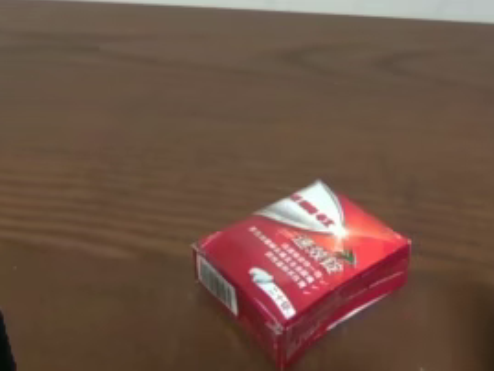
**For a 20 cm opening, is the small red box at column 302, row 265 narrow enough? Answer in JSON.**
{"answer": true}

